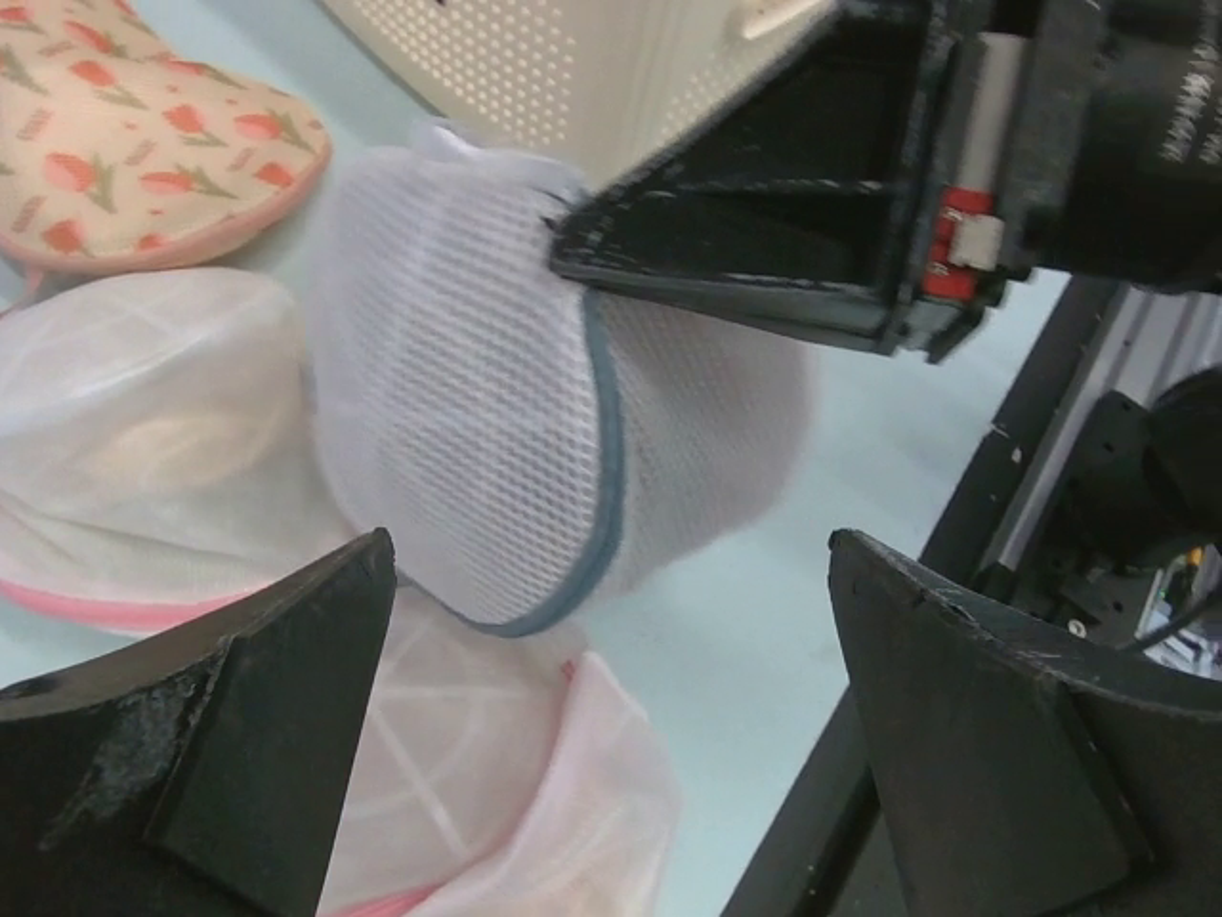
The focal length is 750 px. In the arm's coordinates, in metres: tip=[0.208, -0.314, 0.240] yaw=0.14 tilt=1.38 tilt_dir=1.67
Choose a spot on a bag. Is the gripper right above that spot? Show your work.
Bag: pixel (548, 438)
Going straight down, the gripper lands at: (543, 705)
Offset right in the picture: about -0.011 m
Offset up in the picture: about 0.037 m
Picture right, in the arm's axes = (cos(yaw), sin(yaw)) = (cos(0.14), sin(0.14)) = (0.990, 0.140)
Picture up, in the arm's axes = (-sin(yaw), cos(yaw)) = (-0.140, 0.990)
Move = offset right * picture right + offset up * picture up = -0.011 * (0.990, 0.140) + 0.037 * (-0.140, 0.990) = (-0.016, 0.035) m
Goal = tip + move = (0.208, -0.314) + (-0.016, 0.035) = (0.192, -0.279) m
Distance to move = sqrt((-0.016)^2 + 0.035^2) = 0.038 m
Lined up (within 0.02 m)? 0.038 >= 0.02, so no
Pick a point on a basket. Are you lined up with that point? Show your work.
Basket: pixel (579, 81)
Going straight down, the gripper lands at: (543, 705)
Offset right in the picture: about 0.003 m
Offset up in the picture: about 0.314 m
Picture right, in the arm's axes = (cos(yaw), sin(yaw)) = (cos(0.14), sin(0.14)) = (0.990, 0.140)
Picture up, in the arm's axes = (-sin(yaw), cos(yaw)) = (-0.140, 0.990)
Move = offset right * picture right + offset up * picture up = 0.003 * (0.990, 0.140) + 0.314 * (-0.140, 0.990) = (-0.041, 0.311) m
Goal = tip + move = (0.208, -0.314) + (-0.041, 0.311) = (0.167, -0.003) m
Distance to move = sqrt((-0.041)^2 + 0.311^2) = 0.314 m
Lined up (within 0.02 m)? 0.314 >= 0.02, so no
